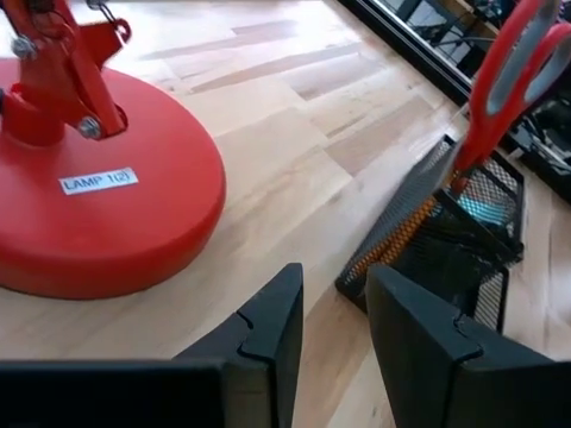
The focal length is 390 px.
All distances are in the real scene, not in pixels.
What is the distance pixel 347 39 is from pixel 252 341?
0.574 metres

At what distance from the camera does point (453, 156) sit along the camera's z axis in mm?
230

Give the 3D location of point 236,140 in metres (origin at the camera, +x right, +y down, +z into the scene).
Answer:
(-0.038, -0.056, 0.300)

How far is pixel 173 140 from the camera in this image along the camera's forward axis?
232 millimetres

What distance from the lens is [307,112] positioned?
37.6 cm

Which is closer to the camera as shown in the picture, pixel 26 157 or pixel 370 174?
pixel 26 157

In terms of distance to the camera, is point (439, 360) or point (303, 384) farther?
point (303, 384)

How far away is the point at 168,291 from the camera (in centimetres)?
20.0

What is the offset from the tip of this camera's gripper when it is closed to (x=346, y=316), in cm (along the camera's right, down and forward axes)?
(2.3, 4.5, 13.3)

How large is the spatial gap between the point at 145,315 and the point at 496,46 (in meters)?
0.220

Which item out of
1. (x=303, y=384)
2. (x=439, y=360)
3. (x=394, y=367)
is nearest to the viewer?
(x=439, y=360)

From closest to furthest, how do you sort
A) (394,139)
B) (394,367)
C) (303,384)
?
(394,367)
(303,384)
(394,139)

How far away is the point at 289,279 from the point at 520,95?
0.200 meters

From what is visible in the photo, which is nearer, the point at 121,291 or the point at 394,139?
the point at 121,291

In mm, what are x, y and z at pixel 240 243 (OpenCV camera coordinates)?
(-27, 18, 241)

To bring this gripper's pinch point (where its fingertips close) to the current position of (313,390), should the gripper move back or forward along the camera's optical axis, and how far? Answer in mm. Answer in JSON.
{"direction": "forward", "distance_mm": 93}

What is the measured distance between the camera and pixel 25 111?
0.569ft

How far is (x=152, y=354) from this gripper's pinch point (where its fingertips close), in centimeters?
11.2

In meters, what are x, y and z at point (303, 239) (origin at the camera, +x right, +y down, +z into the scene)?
(0.013, 0.018, 0.267)

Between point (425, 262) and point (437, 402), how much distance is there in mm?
176

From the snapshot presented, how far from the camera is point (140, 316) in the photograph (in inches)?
7.32

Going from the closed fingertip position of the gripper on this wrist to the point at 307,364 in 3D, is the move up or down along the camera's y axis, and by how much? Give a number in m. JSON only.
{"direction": "down", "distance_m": 0.063}

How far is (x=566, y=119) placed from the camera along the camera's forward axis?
55.6 centimetres

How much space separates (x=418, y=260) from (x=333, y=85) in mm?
279

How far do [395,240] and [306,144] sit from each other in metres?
0.145

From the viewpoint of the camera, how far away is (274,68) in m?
0.400

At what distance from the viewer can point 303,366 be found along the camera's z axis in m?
0.208
